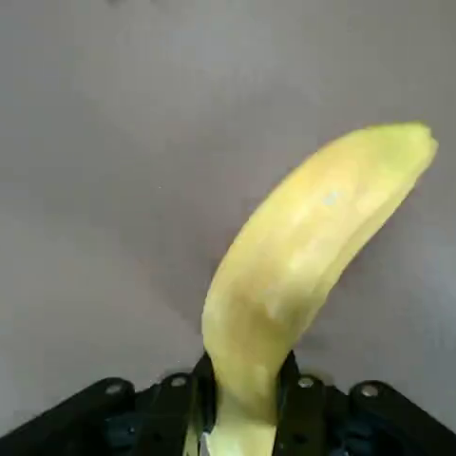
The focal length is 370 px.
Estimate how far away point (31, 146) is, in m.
0.24
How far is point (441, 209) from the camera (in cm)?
23.3
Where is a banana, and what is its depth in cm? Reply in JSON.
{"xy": [287, 256], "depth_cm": 13.2}
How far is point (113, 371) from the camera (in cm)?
26.7
